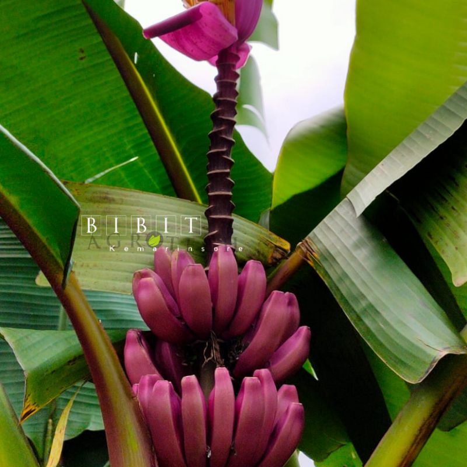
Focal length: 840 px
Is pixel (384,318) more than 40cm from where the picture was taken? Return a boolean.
true
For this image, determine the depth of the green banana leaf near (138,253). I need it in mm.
801mm
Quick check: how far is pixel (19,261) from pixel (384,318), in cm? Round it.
44cm
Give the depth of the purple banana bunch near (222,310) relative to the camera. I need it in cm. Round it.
75cm
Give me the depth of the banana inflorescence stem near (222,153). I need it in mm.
791mm
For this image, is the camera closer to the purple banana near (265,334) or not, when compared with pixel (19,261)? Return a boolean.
true
